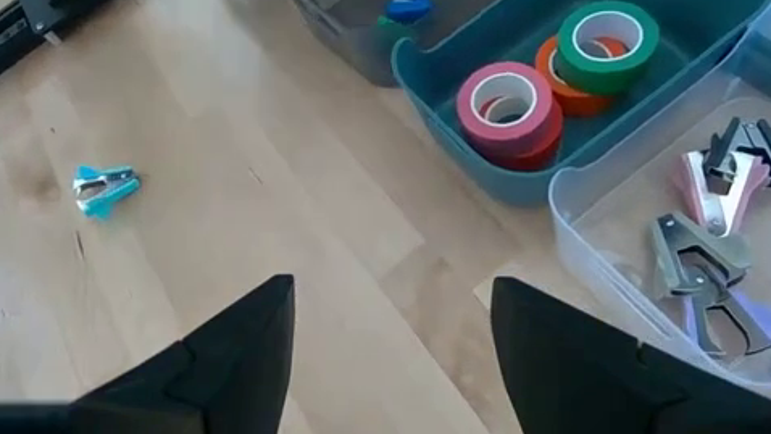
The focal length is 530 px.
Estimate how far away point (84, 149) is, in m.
0.513
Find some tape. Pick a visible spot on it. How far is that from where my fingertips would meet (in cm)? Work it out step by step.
Where the fingertips would meet: at (399, 299), depth ≈ 10.9 cm
Tape: at (618, 20), depth ≈ 35.3 cm
Forward = object depth - fingertip depth = 35.3 - 10.9 = 24.4 cm
Right of the fingertips ≈ 17.3 cm
Down from the fingertips ≈ -14.7 cm
Total distance = sqrt(forward^2 + right^2 + down^2) = sqrt(24.4^2 + 17.3^2 + (-14.7)^2) = 33.3 cm
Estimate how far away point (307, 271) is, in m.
0.393
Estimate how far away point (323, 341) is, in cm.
36.7
